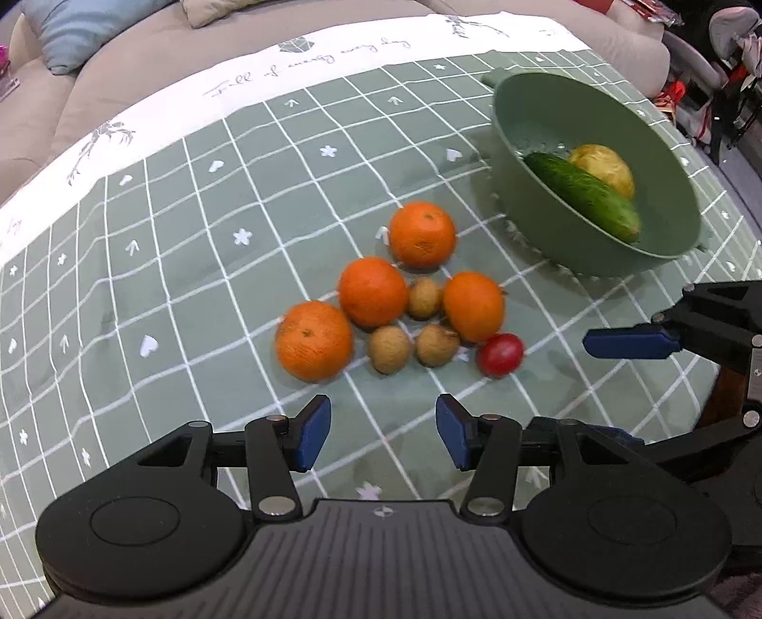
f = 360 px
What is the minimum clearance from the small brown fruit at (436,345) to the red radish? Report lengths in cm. 1.4
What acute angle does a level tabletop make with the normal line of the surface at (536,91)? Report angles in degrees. 16
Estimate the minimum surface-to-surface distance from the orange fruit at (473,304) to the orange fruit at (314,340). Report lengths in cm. 5.5
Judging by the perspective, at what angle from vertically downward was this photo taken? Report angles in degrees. 22
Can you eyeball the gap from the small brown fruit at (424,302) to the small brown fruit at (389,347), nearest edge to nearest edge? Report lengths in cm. 1.5
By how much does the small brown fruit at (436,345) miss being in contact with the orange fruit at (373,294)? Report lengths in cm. 1.6
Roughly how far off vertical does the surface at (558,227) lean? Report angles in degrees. 13
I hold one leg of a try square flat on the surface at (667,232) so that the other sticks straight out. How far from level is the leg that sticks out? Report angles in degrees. 18
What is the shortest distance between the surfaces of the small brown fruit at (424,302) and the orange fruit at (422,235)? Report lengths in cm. 1.1
